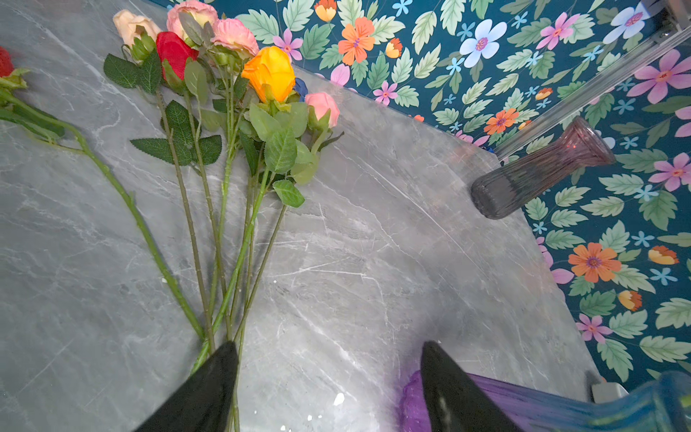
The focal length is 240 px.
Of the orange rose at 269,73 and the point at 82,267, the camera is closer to the point at 82,267.
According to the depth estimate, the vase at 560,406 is 18.5 cm from the camera.
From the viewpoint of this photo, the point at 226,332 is 23.6 cm away.
